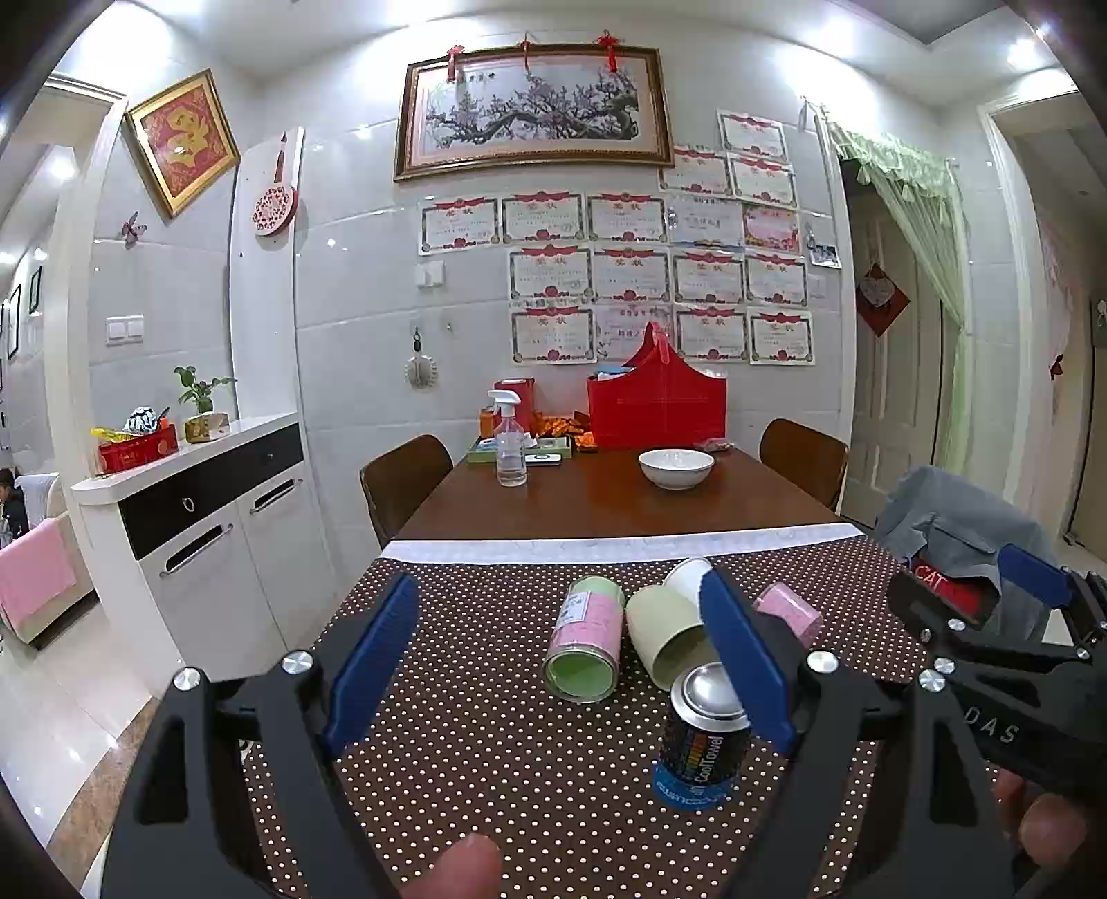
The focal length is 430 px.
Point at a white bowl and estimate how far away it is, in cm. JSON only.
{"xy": [674, 469], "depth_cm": 85.1}
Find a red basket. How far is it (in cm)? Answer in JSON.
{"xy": [663, 404], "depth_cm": 120.1}
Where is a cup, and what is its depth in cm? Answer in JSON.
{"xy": [663, 616], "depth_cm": 36.9}
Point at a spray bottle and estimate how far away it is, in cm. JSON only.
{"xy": [509, 432], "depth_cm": 95.3}
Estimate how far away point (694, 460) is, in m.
0.943
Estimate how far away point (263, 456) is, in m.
1.183
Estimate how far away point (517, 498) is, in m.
0.879
